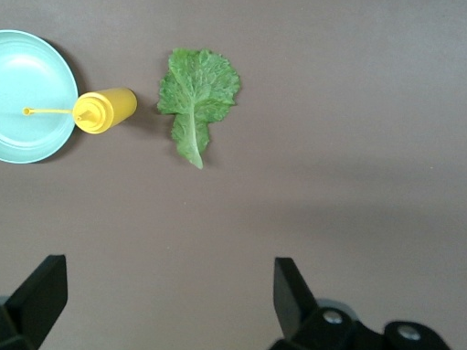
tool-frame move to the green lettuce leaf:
right: 0.7 inches, up: 3.7 inches, forward: 14.3 inches
